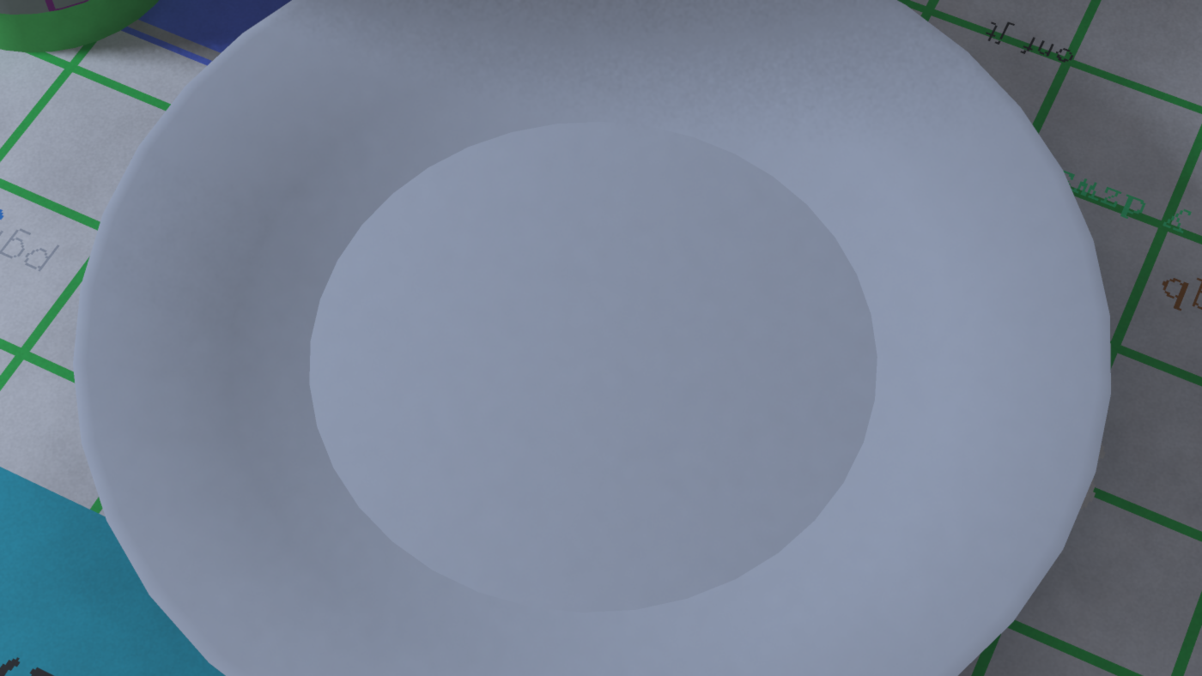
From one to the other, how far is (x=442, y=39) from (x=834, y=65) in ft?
0.317

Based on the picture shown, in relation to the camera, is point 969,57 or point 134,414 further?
point 969,57

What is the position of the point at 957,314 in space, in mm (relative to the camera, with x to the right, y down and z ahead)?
(81, -5, 444)

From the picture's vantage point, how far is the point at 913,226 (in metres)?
0.457

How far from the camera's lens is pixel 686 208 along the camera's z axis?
46.7cm

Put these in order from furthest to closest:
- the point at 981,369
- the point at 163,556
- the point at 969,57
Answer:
1. the point at 969,57
2. the point at 981,369
3. the point at 163,556

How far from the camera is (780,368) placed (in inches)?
17.49

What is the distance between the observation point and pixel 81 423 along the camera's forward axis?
414 millimetres

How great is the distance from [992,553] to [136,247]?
0.201 m

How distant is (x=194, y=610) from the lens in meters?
0.393

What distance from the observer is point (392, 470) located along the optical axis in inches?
16.97

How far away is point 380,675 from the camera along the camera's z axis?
1.290 ft

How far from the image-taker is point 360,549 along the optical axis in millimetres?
419

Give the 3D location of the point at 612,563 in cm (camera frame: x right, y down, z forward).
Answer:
(0.2, 4.9, 41.9)

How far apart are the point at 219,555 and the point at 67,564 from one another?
41 mm

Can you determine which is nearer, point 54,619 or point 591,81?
point 54,619

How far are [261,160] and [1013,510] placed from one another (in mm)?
192
